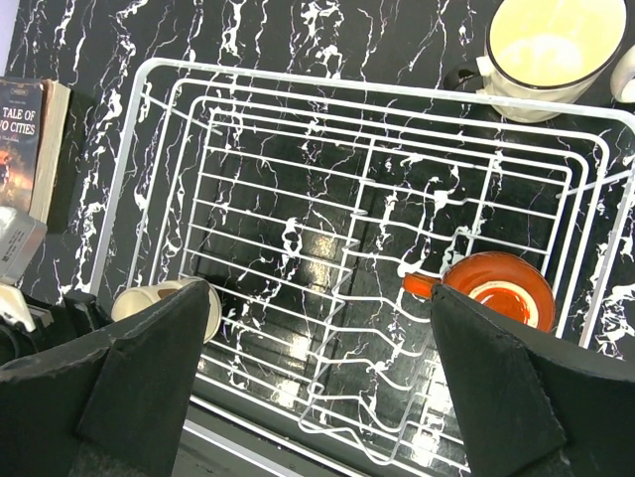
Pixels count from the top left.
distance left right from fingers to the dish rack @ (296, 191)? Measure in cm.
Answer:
left by 2.5 cm
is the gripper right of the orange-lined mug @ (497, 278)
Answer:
no
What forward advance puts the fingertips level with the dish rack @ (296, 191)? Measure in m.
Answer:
0.236 m
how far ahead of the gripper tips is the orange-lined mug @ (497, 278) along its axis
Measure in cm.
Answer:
7.3 cm
